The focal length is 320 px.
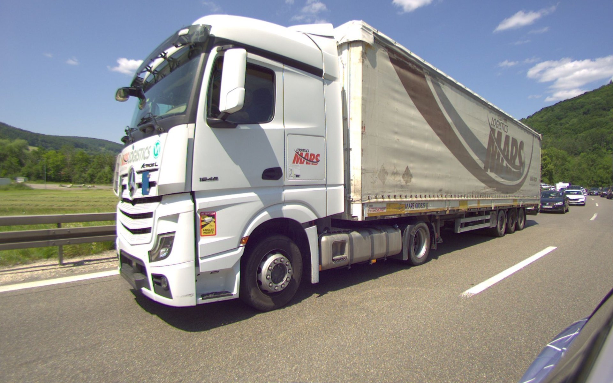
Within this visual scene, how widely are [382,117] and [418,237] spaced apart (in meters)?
2.85

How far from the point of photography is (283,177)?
3950 mm

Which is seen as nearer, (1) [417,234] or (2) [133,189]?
(2) [133,189]

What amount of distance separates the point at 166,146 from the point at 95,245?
5151 millimetres

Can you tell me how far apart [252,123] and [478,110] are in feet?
23.5

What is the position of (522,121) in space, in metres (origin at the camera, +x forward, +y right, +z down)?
(11.68, 8.13, -2.37)

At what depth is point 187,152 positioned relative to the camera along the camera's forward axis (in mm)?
3330

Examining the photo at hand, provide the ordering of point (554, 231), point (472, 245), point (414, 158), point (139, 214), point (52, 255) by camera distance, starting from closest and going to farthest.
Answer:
point (139, 214) < point (414, 158) < point (52, 255) < point (472, 245) < point (554, 231)

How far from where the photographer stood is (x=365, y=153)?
509cm

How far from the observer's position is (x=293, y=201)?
13.7 feet

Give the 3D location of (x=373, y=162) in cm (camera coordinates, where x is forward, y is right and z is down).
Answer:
(521, 116, -39)

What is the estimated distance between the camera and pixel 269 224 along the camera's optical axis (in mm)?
4746

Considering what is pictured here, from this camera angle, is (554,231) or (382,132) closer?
(382,132)

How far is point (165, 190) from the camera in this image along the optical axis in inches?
141

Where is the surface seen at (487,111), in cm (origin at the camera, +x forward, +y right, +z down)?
(903, 527, -211)

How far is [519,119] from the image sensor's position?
11.3m

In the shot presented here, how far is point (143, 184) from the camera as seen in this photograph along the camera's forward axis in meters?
4.20

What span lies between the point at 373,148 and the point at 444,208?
9.91 feet

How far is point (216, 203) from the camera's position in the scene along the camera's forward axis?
11.3ft

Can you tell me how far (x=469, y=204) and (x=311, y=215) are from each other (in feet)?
18.3

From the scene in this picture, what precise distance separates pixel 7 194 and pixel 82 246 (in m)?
99.9

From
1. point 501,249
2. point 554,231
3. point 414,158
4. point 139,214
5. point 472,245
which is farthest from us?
point 554,231

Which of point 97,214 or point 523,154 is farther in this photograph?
point 523,154
